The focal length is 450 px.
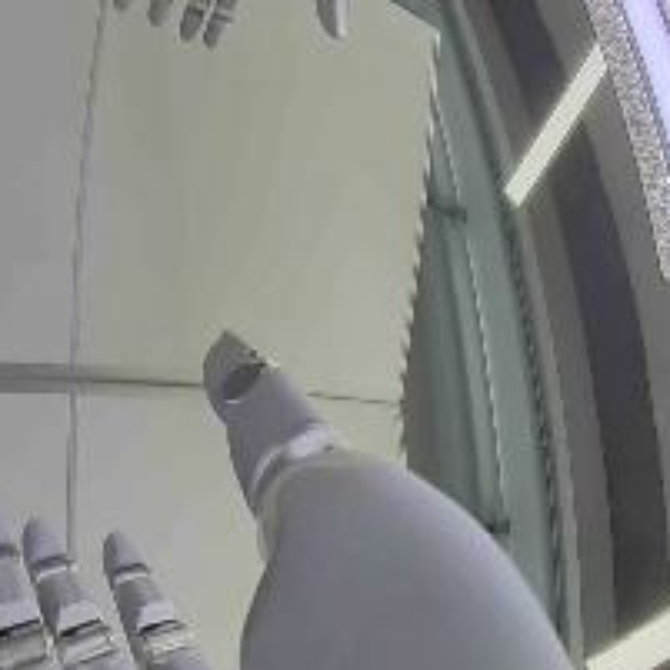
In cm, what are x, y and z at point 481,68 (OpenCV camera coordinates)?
(80.4, -118.0, 234.2)

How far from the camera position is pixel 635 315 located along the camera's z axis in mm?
1944

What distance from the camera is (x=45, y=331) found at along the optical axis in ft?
2.287

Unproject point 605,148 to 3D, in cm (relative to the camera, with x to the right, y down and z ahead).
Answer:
(133.0, -79.4, 205.0)

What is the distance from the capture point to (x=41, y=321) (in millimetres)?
698

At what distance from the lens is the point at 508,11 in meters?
2.382

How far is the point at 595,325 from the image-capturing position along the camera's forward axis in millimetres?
2082

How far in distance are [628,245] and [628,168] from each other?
0.288m

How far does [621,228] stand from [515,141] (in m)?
0.630

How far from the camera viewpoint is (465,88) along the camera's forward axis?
2389 mm

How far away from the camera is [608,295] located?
2.042 meters

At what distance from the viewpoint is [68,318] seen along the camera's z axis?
724 millimetres

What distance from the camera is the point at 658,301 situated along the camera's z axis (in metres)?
1.844

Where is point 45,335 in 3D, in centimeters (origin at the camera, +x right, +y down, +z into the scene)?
(-50.4, -2.3, 69.6)
